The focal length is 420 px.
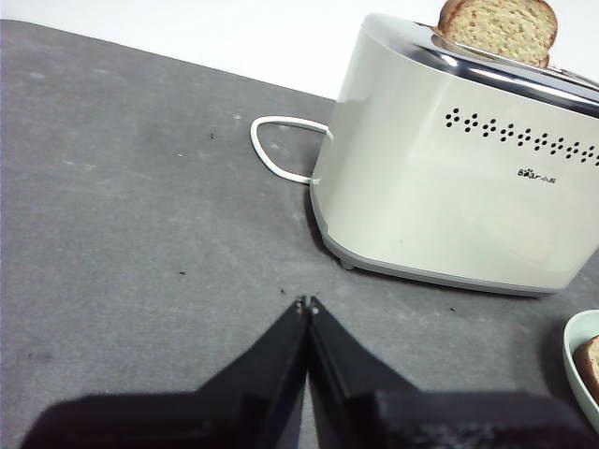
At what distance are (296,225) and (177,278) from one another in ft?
0.433

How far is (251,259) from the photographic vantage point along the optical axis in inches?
13.39

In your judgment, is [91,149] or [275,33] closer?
[91,149]

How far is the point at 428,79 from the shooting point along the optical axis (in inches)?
10.49

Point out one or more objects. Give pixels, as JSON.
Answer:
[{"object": "white cord", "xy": [265, 159]}]

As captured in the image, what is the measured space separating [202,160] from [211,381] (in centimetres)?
39.2

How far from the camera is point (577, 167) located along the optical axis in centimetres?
30.2

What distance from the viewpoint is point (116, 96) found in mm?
522

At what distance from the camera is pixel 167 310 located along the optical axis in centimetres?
27.5

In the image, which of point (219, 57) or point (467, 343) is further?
point (219, 57)

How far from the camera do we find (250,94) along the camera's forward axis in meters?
0.670

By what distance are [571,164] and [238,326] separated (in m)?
0.257

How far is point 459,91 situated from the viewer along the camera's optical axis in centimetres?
26.6

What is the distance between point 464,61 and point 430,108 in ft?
0.109

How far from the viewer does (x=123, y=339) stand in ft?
0.817

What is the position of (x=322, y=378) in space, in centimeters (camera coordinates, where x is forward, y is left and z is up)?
(9.4, -0.4, -3.4)

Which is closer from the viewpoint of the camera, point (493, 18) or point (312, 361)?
point (312, 361)

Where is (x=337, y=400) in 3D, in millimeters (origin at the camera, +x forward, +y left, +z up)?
(79, -6, -32)
